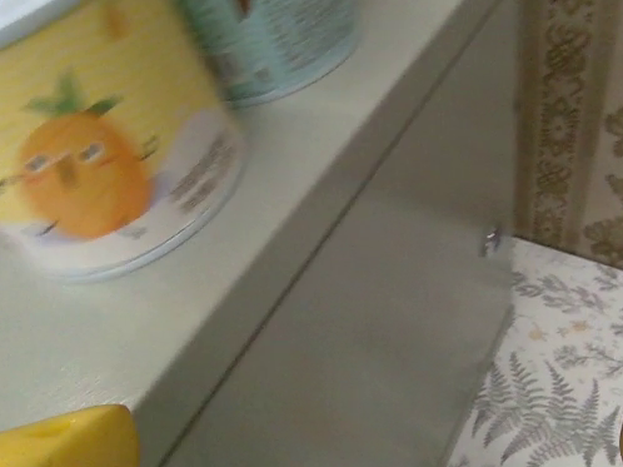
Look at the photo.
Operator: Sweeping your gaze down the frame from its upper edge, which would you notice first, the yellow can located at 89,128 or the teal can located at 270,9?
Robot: The teal can
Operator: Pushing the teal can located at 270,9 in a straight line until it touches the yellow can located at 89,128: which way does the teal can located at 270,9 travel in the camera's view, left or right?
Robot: Left
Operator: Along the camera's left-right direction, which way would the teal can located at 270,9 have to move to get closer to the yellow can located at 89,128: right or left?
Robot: Left
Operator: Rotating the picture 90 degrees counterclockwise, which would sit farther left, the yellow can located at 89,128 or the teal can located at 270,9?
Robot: The teal can
